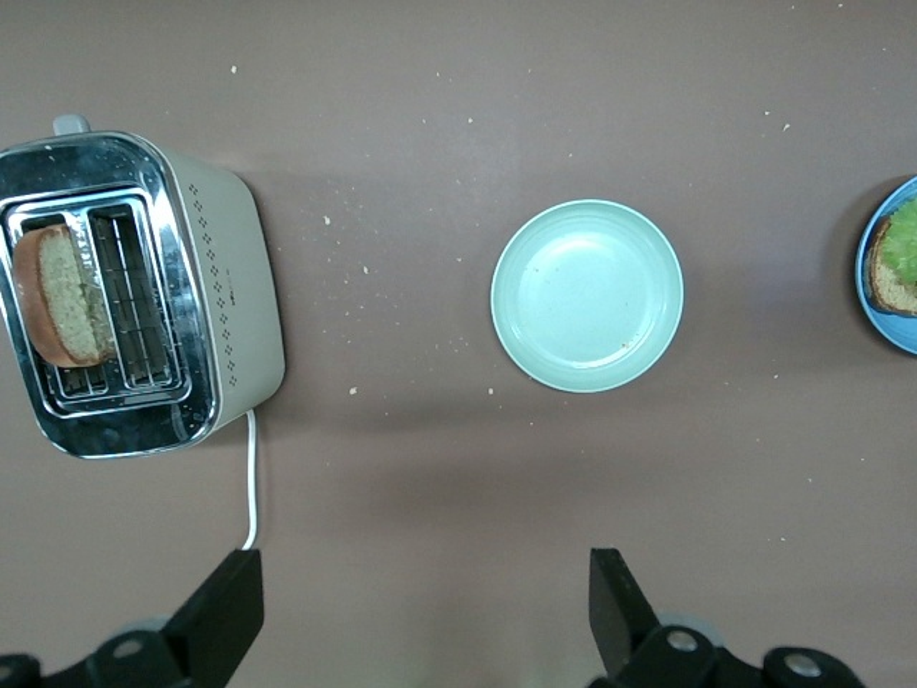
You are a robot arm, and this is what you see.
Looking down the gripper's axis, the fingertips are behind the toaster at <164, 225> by 25.8 centimetres.
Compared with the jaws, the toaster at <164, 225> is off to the left.
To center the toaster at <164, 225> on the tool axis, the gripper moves 21.3 centimetres to the left and 13.3 centimetres up.
